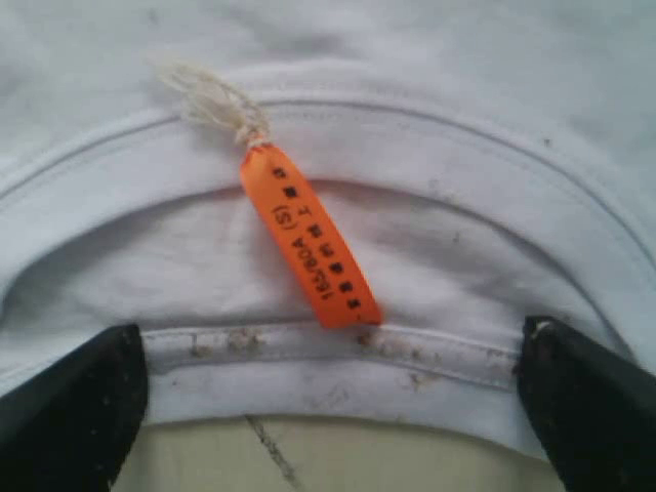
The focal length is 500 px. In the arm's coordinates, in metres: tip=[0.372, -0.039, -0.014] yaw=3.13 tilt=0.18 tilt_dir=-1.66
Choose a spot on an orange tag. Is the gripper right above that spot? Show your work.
Orange tag: at (311, 237)
Spot straight below the gripper: (333, 357)
Gap right in the image ≈ -0.004 m
Gap up in the image ≈ 0.032 m
Image right, in the arm's axes = (cos(yaw), sin(yaw)) = (cos(3.13), sin(3.13)) = (-1.000, 0.012)
Image up, in the arm's axes = (-sin(yaw), cos(yaw)) = (-0.012, -1.000)
Move = gap right × image right + gap up × image up = -0.004 × (-1.000, 0.012) + 0.032 × (-0.012, -1.000) = (0.004, -0.032) m
Target = tip + move = (0.372, -0.039) + (0.004, -0.032) = (0.376, -0.071) m
Length of the move = √(0.004² + (-0.032)²) = 0.032 m
Lined up (within 0.02 m)? 0.032 ≥ 0.02, so no
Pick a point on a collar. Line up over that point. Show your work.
Collar: at (451, 154)
Spot straight below the gripper: (333, 357)
Gap right in the image ≈ 0.026 m
Gap up in the image ≈ 0.048 m
Image right, in the arm's axes = (cos(yaw), sin(yaw)) = (cos(3.13), sin(3.13)) = (-1.000, 0.012)
Image up, in the arm's axes = (-sin(yaw), cos(yaw)) = (-0.012, -1.000)
Move = gap right × image right + gap up × image up = 0.026 × (-1.000, 0.012) + 0.048 × (-0.012, -1.000) = (-0.027, -0.048) m
Target = tip + move = (0.372, -0.039) + (-0.027, -0.048) = (0.345, -0.087) m
Length of the move = √((-0.027)² + (-0.048)²) = 0.055 m
Lined up to begin with (within 0.02 m)? 0.055 ≥ 0.02, so no
